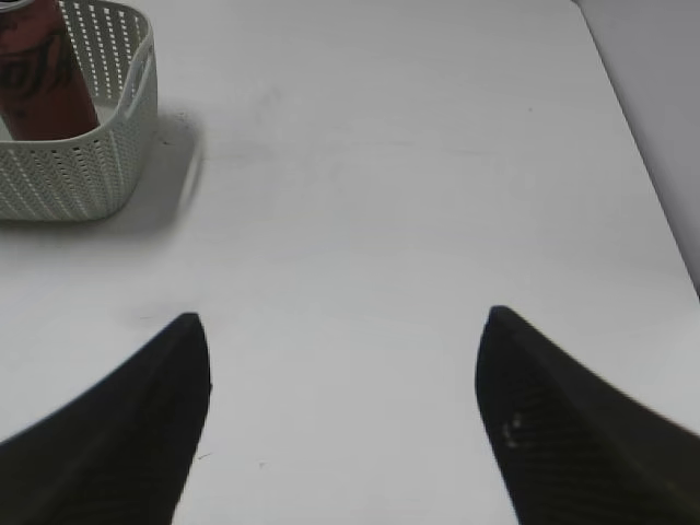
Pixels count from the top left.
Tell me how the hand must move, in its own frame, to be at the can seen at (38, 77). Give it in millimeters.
Left: 177 millimeters / up: 30 millimeters / forward: 236 millimeters

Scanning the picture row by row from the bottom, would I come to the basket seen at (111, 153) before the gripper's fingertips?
No

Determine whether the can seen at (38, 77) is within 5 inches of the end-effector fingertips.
No

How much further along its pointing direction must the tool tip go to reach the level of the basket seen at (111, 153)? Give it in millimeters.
226 millimeters

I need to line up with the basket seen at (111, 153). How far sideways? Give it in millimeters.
Left: 140 millimeters

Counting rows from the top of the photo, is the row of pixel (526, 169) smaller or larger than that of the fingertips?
Smaller

